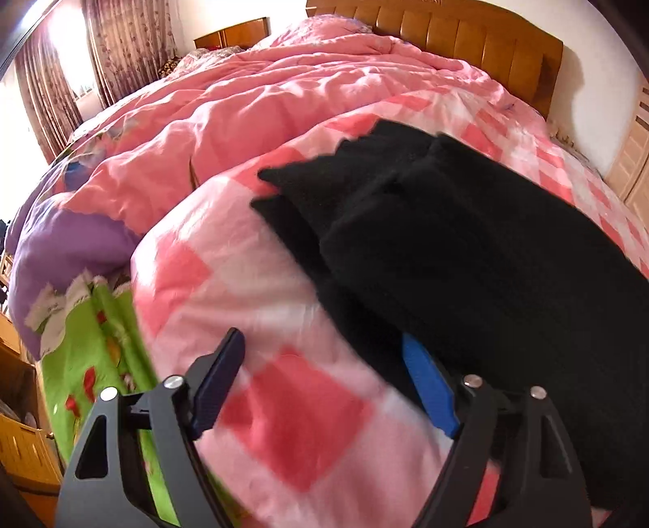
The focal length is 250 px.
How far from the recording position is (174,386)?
6.6cm

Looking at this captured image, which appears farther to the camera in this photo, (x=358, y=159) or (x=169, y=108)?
(x=169, y=108)

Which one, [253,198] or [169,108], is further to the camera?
[169,108]

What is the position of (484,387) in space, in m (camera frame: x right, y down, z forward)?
(0.054, 0.039, 0.065)

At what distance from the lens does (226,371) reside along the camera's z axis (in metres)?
0.09

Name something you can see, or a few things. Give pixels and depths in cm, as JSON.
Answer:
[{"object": "pink checked bedspread", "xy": [252, 284], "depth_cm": 12.5}, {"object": "rumpled pink quilt", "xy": [284, 94], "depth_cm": 30.4}]

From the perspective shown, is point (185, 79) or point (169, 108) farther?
point (185, 79)

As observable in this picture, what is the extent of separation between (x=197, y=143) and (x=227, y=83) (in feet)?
1.09

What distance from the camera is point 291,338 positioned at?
11.3 centimetres

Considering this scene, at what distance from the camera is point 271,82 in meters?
0.44

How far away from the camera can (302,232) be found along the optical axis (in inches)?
5.33

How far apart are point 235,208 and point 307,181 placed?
4.8cm

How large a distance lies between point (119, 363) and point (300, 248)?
186 mm

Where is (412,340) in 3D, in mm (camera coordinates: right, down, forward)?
(37, 28, 97)

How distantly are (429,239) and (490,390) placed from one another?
0.07 meters

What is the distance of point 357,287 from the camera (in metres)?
0.11

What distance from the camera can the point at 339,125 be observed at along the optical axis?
0.20 m

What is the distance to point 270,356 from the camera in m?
0.11
